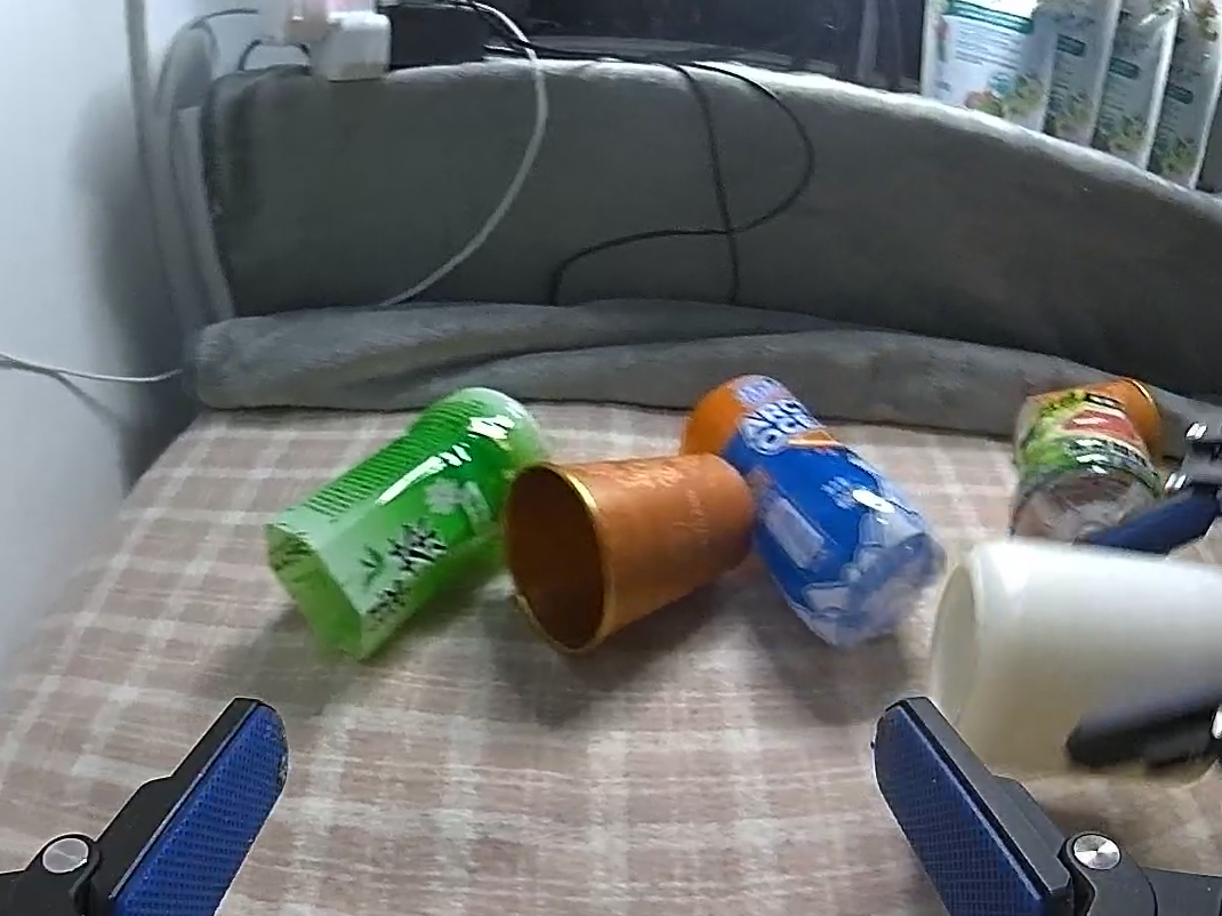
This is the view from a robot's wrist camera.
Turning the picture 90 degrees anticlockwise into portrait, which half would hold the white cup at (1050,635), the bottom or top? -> Top
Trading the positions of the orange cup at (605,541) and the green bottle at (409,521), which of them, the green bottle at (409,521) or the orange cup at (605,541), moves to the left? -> The orange cup
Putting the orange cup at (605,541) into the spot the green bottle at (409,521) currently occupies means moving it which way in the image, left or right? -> Left
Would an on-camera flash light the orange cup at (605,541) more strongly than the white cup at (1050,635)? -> No
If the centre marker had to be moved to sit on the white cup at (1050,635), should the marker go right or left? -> Right
